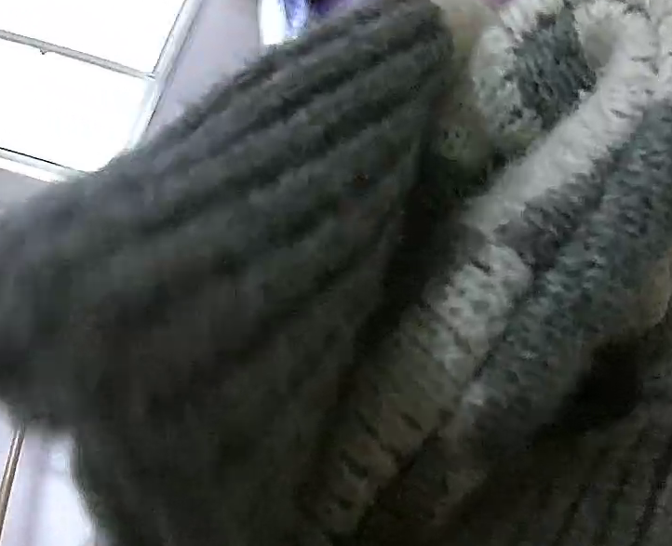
- between the spot at pixel [49, 120] and the spot at pixel [3, 481] which is further from camera
- It would be the spot at pixel [49, 120].
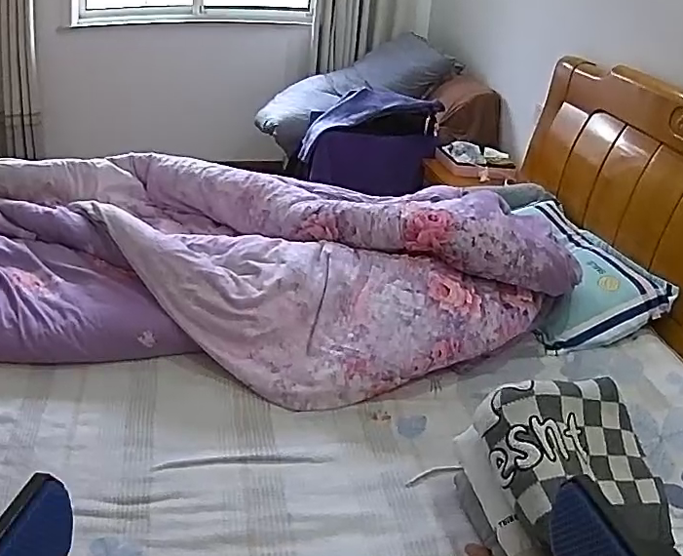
- between the spot at pixel [242, 58] and the spot at pixel [639, 130] which is further from camera
- It would be the spot at pixel [242, 58].
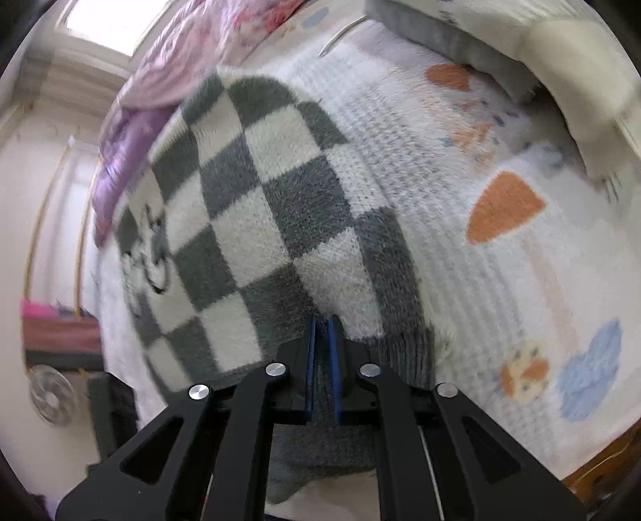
- between the spot at pixel [493, 356] and the spot at pixel [255, 398] which is further from camera
- It would be the spot at pixel [493, 356].
